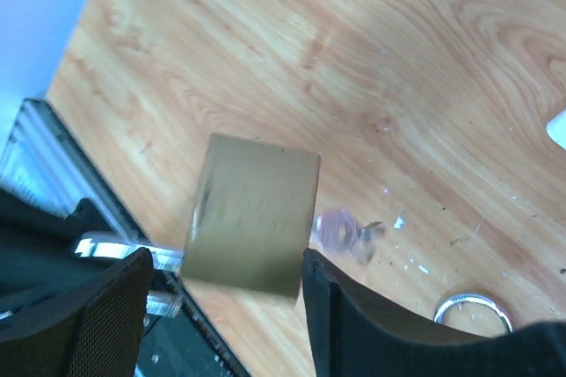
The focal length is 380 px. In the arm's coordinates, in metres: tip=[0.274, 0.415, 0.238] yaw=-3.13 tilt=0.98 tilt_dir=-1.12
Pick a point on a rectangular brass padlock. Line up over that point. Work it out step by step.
Rectangular brass padlock: pixel (256, 196)
Where the gripper would land: (234, 256)
Offset right in the picture ≈ 0.003 m
Offset up in the picture ≈ 0.024 m
Picture right, in the arm's axes = (cos(yaw), sin(yaw)) = (cos(-3.13), sin(-3.13)) = (-1.000, -0.012)
Picture up, in the arm's axes = (-sin(yaw), cos(yaw)) = (0.012, -1.000)
Move = offset right · picture right + offset up · picture up = 0.003 · (-1.000, -0.012) + 0.024 · (0.012, -1.000) = (-0.003, -0.024) m
Target = tip + move = (0.274, 0.415) + (-0.003, -0.024) = (0.271, 0.391) m
Length of the move = √((-0.003)² + (-0.024)²) = 0.024 m
Lined up to begin with (within 0.02 m)? 0.024 ≥ 0.02, so no
